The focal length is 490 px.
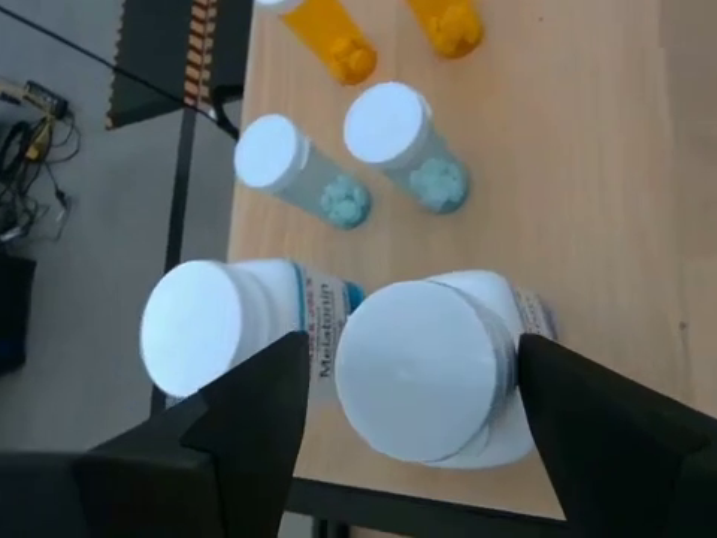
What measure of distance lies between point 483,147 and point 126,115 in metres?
2.101

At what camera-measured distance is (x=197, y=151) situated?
67.70 inches

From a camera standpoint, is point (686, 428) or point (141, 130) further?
point (141, 130)

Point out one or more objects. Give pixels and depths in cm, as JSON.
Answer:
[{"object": "wide white bottle", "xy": [421, 366], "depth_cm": 9.9}]

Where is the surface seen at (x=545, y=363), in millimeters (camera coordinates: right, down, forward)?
(36, 18, 92)

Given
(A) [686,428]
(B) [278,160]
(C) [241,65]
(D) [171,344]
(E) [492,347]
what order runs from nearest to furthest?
(A) [686,428], (E) [492,347], (D) [171,344], (B) [278,160], (C) [241,65]

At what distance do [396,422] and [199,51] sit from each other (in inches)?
77.93

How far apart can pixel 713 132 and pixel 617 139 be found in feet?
0.555

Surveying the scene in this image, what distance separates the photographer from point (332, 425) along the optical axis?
19.9 centimetres

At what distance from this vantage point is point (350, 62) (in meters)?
0.219

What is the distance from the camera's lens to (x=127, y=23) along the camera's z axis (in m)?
2.046

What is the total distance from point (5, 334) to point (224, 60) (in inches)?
56.26

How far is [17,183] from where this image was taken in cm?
219.7

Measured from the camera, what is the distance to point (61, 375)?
1847 mm

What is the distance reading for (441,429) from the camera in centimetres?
9.6

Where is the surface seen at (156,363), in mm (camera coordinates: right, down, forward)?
(-57, 27, 138)

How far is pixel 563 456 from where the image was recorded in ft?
0.282

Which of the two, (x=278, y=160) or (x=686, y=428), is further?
(x=278, y=160)
